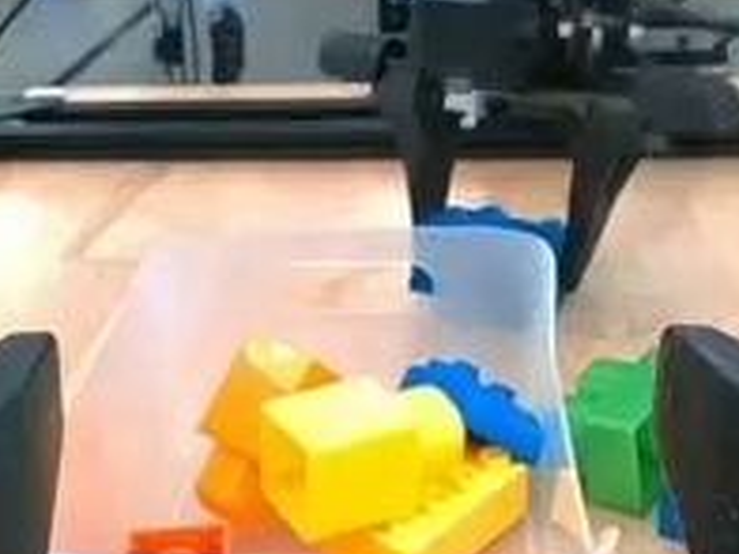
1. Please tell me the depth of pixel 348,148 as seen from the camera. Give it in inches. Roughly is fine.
About 31 inches
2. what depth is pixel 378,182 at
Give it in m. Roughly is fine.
About 0.73 metres
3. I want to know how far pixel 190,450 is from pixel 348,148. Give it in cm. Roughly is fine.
About 34 centimetres
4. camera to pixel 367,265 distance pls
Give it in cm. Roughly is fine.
About 51 centimetres
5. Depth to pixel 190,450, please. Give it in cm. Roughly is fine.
About 47 centimetres
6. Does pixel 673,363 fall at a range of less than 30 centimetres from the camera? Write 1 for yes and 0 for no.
1
